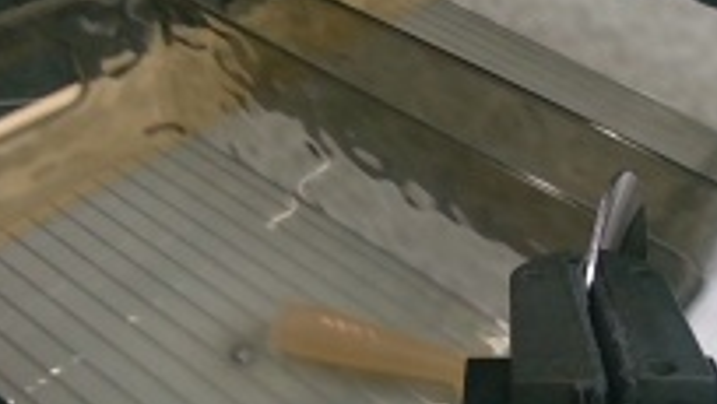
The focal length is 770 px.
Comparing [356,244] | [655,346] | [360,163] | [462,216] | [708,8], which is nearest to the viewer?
[655,346]

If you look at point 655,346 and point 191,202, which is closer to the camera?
point 655,346

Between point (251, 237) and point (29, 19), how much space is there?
0.11 metres

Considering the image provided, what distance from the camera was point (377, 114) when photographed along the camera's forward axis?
0.923ft

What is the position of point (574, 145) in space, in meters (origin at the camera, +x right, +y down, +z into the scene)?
(0.079, -0.021, 0.272)

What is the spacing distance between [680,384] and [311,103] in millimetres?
245

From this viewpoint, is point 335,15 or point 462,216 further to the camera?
point 335,15

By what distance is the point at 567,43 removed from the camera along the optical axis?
1.396ft

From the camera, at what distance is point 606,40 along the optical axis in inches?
16.00

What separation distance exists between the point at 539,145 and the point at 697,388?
8.64 inches

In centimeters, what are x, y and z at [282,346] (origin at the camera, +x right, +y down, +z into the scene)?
(-2.6, 5.2, 28.1)

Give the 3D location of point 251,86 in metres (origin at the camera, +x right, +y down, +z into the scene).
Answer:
(-0.041, -0.046, 0.327)

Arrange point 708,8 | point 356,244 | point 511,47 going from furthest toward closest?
point 511,47 → point 708,8 → point 356,244

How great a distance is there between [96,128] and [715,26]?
29.0 cm

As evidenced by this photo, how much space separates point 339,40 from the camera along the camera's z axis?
333 millimetres

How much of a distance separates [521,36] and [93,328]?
280 millimetres

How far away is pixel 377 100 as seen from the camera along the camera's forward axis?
10.95 inches

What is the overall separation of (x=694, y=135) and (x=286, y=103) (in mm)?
212

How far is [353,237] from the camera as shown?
33.0 cm

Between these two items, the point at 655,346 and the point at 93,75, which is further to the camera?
the point at 93,75

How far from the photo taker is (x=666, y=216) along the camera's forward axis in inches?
10.16

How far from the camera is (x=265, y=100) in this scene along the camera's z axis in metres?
0.33

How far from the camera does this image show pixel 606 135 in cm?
26.1
